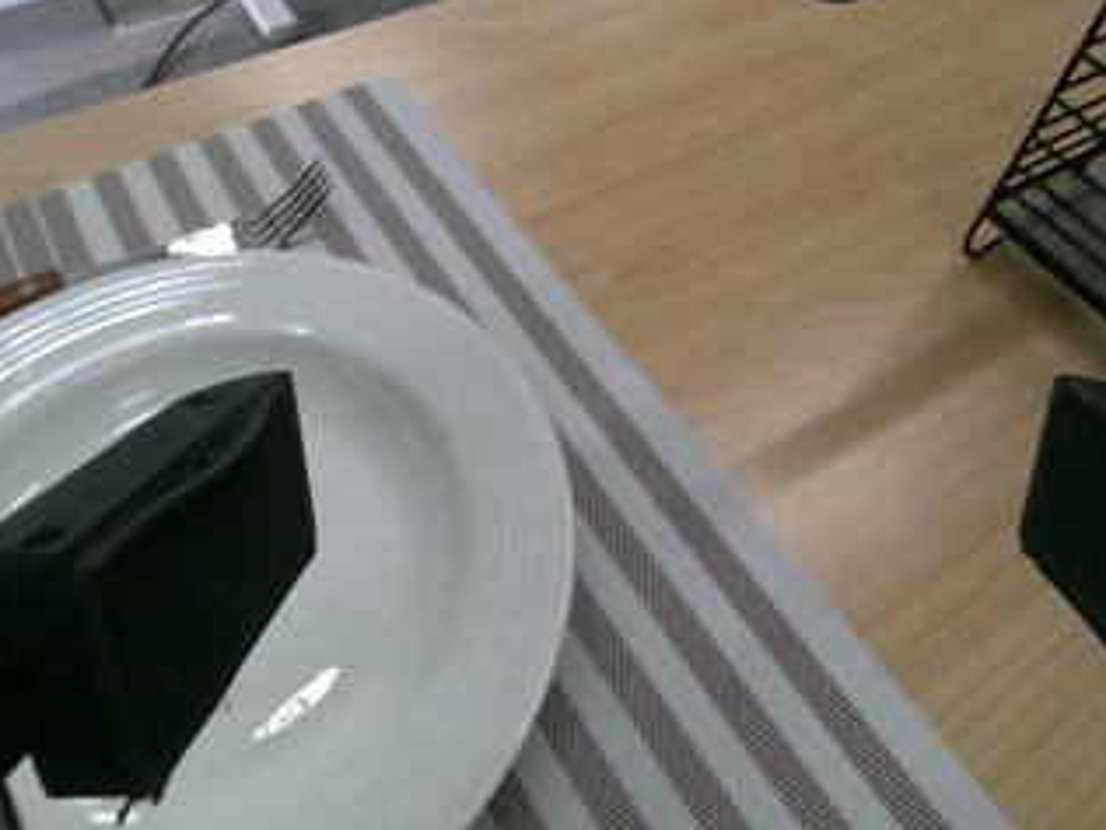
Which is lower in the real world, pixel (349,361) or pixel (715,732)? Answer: pixel (715,732)
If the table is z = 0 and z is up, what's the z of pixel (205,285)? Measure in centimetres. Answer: 3.5
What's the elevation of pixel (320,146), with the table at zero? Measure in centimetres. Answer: 0.0
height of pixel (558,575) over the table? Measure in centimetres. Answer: 3.7
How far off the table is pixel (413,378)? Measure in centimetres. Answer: 3.0
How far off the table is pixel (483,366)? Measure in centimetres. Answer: 3.5
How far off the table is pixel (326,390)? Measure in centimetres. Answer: 1.8
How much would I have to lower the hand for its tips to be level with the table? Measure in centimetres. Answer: 13.5
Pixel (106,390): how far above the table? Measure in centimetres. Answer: 2.6
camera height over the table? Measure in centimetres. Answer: 23.0
